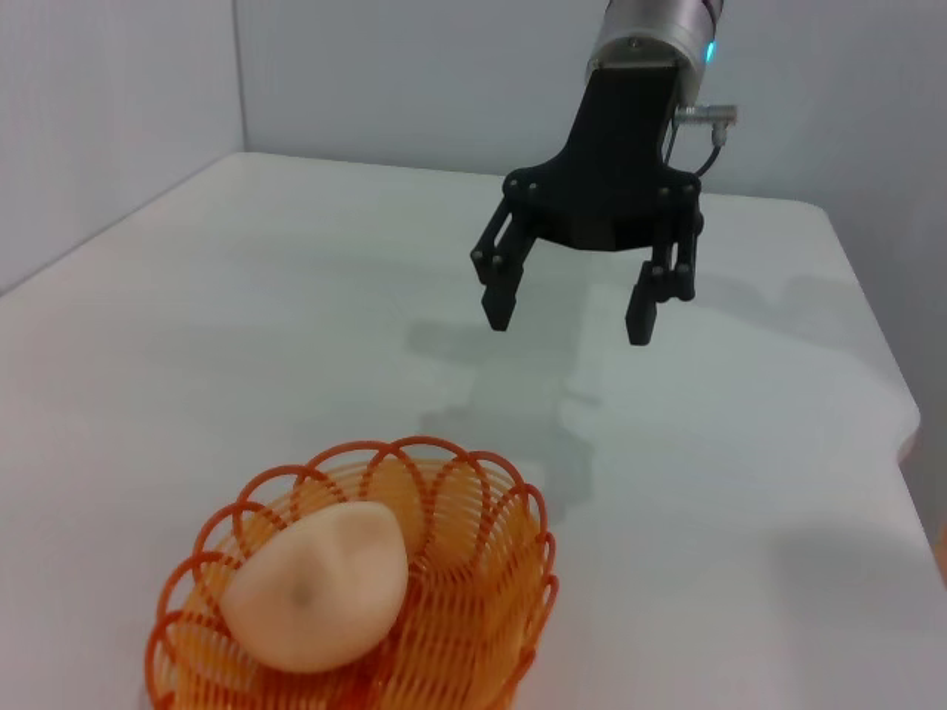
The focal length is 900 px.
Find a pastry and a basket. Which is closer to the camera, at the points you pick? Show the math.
Pastry: at (317, 586), depth ≈ 31.8 cm
Basket: at (490, 593), depth ≈ 36.5 cm
Depths: 31.8 < 36.5
Closer: pastry
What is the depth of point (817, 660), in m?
0.357
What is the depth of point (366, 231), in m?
0.747
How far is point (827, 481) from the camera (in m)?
0.462
